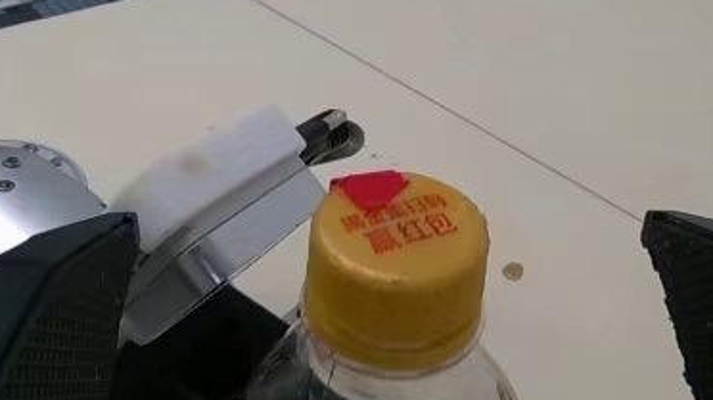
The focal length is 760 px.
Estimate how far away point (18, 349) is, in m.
0.066
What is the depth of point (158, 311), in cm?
16.9
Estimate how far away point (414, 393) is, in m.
0.128
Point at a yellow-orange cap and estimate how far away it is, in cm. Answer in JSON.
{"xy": [397, 251], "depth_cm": 11.3}
